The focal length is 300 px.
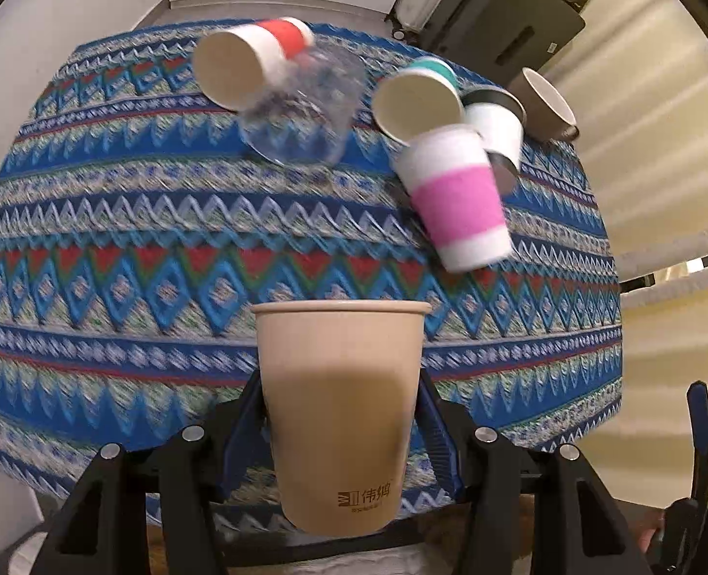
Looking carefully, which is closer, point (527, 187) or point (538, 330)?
point (538, 330)

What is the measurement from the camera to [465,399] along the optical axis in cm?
20.7

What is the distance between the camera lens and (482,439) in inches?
2.76

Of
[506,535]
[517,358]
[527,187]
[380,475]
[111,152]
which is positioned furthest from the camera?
[527,187]

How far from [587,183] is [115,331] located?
618 millimetres

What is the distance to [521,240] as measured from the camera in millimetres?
267

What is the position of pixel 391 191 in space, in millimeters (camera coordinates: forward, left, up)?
(228, -30, 75)

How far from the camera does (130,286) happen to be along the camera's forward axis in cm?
15.3

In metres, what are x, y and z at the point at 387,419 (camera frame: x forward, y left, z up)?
(0.087, -0.011, -0.041)

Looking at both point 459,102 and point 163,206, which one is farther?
point 459,102

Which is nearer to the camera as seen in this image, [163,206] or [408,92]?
[163,206]

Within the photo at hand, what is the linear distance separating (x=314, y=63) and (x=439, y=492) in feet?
1.073

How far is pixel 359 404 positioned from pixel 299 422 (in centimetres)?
2.0

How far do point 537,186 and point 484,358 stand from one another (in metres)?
0.235

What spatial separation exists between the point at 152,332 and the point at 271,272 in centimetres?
8.6

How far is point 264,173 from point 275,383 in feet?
0.530

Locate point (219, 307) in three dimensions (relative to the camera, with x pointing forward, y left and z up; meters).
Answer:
(0.170, 0.082, -0.012)

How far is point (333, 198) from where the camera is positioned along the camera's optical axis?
21.0 centimetres

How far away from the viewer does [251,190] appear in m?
0.192

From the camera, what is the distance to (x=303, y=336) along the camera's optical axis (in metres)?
0.085

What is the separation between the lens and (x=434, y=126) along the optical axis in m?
0.217

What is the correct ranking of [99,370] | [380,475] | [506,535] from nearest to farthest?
[506,535]
[380,475]
[99,370]

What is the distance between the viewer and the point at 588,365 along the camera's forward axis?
271 millimetres
